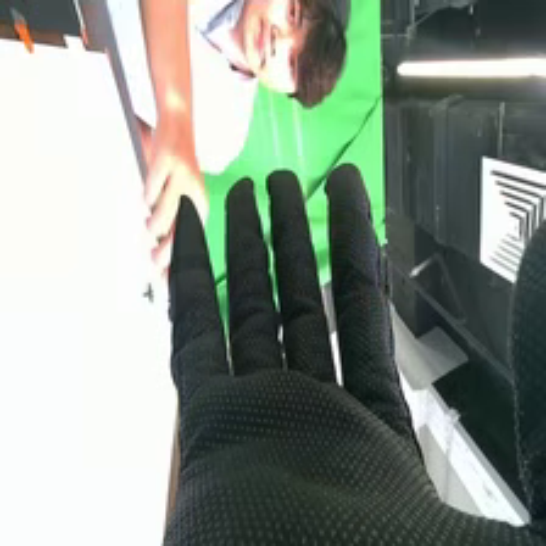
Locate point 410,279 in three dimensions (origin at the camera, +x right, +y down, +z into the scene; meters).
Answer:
(1.120, 0.040, 2.282)

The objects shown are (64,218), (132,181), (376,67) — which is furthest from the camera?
(376,67)

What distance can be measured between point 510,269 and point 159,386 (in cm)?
189.6

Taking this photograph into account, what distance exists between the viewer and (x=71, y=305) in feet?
0.705

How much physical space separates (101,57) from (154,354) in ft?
0.735

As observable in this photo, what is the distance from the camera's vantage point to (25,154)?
0.637 ft

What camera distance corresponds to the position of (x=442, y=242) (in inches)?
75.93

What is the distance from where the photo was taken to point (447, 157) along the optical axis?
1.793 metres

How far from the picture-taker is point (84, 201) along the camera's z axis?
255 millimetres

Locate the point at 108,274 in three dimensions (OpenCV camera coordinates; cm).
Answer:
(-16.8, 0.2, 27.4)

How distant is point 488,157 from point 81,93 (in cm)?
191.2

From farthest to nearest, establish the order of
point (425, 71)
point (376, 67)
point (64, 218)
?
1. point (425, 71)
2. point (376, 67)
3. point (64, 218)

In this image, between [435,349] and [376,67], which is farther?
[435,349]

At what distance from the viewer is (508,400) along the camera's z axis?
1.848 m

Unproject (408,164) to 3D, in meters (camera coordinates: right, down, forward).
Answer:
(1.017, -0.459, 2.108)

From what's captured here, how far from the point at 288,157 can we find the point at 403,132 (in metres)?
1.301

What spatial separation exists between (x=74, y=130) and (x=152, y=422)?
187 millimetres

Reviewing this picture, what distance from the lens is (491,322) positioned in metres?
1.769

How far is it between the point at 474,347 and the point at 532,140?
0.877 m

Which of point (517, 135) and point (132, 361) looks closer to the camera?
point (132, 361)

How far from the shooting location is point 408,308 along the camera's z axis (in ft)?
7.772

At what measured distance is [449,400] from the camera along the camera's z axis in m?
2.000

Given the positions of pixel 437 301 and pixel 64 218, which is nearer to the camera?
pixel 64 218
